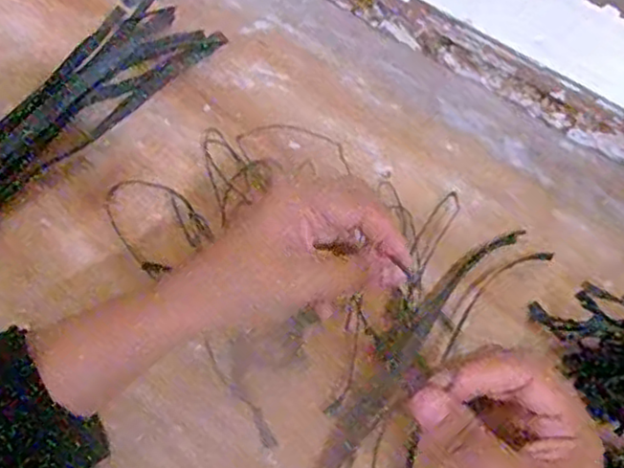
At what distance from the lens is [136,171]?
0.471 m

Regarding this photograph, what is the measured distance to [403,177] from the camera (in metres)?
0.512

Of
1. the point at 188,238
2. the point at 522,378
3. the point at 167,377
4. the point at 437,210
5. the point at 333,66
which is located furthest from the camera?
the point at 333,66

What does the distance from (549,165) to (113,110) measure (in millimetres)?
335

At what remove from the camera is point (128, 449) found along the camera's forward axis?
371 millimetres

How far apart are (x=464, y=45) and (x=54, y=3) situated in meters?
0.338

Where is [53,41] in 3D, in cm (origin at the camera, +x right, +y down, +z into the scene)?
(-21.3, -15.8, 53.5)

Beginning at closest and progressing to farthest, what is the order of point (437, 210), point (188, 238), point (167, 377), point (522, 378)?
1. point (522, 378)
2. point (167, 377)
3. point (188, 238)
4. point (437, 210)

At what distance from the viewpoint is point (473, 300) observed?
46.2 cm

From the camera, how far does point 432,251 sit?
1.568ft

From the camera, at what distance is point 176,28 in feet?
1.780

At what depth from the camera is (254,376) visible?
40.5 centimetres

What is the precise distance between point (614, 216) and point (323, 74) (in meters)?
0.243

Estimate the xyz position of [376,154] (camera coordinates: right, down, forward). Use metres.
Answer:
(0.047, -0.060, 0.519)

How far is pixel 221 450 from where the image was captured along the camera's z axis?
384 mm

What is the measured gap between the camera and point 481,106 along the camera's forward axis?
22.01 inches

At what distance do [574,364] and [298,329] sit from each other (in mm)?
173

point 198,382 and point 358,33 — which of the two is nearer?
point 198,382

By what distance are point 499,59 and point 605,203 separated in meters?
0.132

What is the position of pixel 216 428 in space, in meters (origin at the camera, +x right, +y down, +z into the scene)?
(-0.056, 0.114, 0.390)

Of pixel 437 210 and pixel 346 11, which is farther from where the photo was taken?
pixel 346 11

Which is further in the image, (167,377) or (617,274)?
(617,274)

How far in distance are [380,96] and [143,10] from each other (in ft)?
0.670
